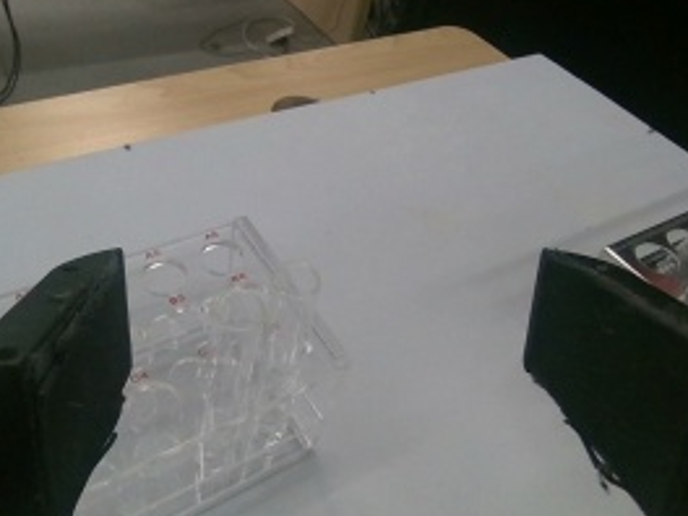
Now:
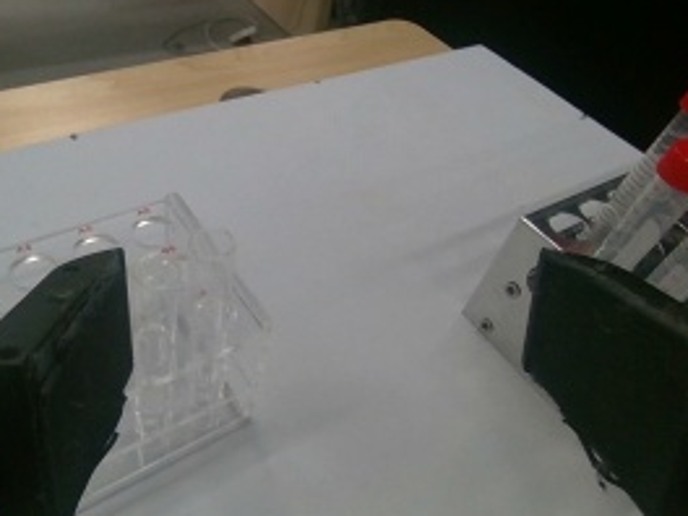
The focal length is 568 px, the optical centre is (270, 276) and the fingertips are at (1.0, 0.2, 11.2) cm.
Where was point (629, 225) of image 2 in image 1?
out of view
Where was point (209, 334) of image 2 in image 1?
[282, 370]
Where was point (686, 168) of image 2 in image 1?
out of view
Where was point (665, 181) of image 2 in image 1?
out of view
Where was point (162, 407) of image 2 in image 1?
[227, 442]
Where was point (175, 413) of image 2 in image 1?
[239, 447]
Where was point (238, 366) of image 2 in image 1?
[306, 399]
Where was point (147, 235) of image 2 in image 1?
[215, 261]
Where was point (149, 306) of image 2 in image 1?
[221, 338]
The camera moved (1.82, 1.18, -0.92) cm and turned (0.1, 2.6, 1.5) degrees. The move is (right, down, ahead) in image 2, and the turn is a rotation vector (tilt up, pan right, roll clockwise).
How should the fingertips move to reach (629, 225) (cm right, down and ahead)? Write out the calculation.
Match in image 1: out of view, so can't triangulate
Depth ≈ 23.3 cm
Right of the camera ≈ 14.9 cm
Down from the camera ≈ -2.1 cm
From the fingertips = (right, down, depth) - fingertips = (14.9, -2.1, 23.3) - (1.0, 0.2, 11.2) = (13.9, -2.3, 12.1) cm
Between the fingers? no
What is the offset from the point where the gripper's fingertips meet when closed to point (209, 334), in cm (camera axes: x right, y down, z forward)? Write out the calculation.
Match in image 1: (282, 370)
Lens distortion: small
Without the rotation = (282, 370) rotated by (-0.1, -2.6, -1.5) degrees = (259, 371)
Disparity in x = 259 - 209 = 50 px
Pixels from centre = 259 - 270 = -11 px
Depth = (focal length · move right - pixels from centre · move ahead) / disparity = (568 · 1.82 - (-11) · (-0.92)) / 50 = (1033.76 - 10.12) / 50 = 1023.64 / 50 = 20.5 cm
Right of the camera = (x - centre x) · depth / focal length = (209 - 270) · 20.5 / 568 = -2.2 cm
Down from the camera = (y - centre y) · depth / focal length = (334 - 276) · 20.5 / 568 = 2.1 cm
From the fingertips = (right, down, depth) - fingertips = (-2.2, 2.1, 20.5) - (1.0, 0.2, 11.2) = (-3.2, 1.9, 9.3) cm
Between the fingers? no
